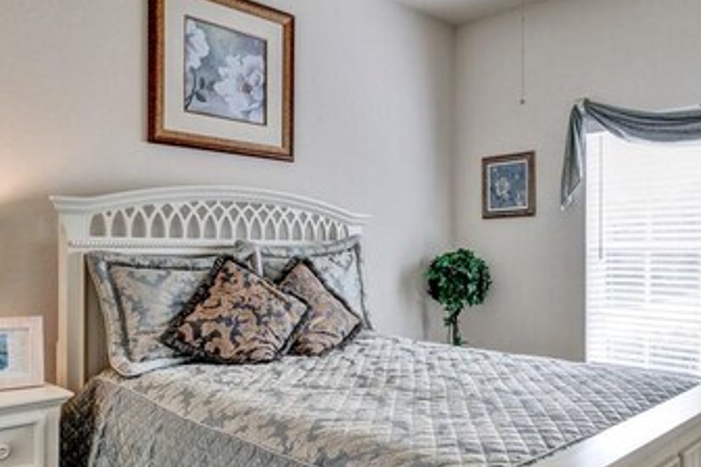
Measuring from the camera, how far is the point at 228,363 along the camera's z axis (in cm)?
259

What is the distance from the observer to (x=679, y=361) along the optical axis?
11.1 ft

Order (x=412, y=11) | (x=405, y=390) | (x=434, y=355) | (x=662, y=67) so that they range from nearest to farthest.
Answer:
(x=405, y=390) < (x=434, y=355) < (x=662, y=67) < (x=412, y=11)

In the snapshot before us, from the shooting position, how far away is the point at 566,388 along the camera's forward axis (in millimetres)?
1985

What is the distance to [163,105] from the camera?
128 inches

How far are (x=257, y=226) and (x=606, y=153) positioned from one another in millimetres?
2134

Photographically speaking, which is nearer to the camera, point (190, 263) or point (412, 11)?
point (190, 263)

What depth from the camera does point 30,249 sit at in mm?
2876

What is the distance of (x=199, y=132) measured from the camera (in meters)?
3.38

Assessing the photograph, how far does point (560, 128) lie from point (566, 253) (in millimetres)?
805

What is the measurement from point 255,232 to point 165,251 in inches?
22.8

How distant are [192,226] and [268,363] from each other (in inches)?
37.4

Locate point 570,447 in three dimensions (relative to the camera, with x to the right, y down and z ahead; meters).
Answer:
(0.53, 0.51, 1.45)

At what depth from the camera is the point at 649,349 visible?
3.52 m

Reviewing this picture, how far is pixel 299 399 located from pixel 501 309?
262cm

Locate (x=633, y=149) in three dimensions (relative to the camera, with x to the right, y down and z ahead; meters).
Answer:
(1.69, -0.50, 3.68)

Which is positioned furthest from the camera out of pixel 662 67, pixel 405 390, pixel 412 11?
pixel 412 11

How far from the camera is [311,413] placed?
1.77m

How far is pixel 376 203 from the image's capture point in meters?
4.19

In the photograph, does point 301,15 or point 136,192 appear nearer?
point 136,192

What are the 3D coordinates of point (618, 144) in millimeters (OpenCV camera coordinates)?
(1630, -536, 3756)

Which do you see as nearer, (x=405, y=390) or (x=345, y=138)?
(x=405, y=390)

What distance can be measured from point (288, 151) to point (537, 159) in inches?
64.2
